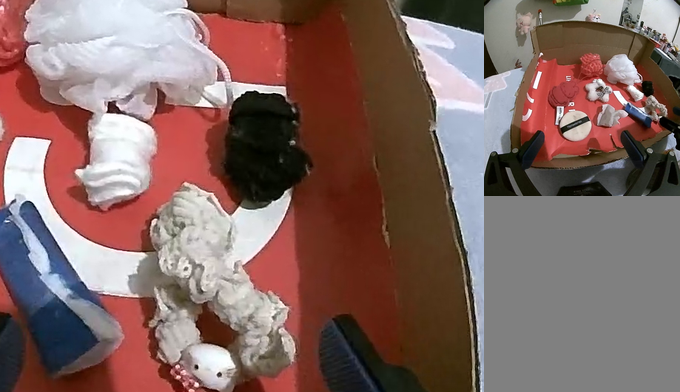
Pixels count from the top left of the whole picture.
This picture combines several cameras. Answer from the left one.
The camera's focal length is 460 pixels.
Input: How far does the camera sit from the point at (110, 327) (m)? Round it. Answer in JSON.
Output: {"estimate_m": 0.15}
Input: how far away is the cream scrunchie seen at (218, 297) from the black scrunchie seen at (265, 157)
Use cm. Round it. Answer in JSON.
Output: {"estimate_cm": 7}
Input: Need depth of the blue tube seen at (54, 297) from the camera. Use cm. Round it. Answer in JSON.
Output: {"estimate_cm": 15}
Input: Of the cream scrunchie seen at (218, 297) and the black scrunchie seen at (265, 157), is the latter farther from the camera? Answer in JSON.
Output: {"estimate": true}
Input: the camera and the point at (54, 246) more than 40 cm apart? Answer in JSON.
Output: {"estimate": false}
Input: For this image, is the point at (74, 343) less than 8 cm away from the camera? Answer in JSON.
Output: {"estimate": false}
